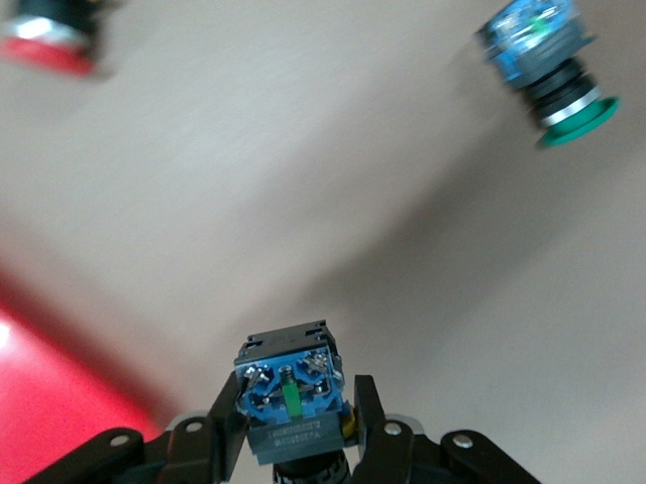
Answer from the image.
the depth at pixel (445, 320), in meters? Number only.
0.26
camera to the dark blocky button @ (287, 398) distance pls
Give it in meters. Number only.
0.13
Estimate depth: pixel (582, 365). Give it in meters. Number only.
0.28
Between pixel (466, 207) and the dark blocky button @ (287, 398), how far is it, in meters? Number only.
0.17
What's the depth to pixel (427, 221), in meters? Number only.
0.24
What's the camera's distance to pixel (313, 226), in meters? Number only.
0.24
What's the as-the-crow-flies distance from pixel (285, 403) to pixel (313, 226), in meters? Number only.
0.13
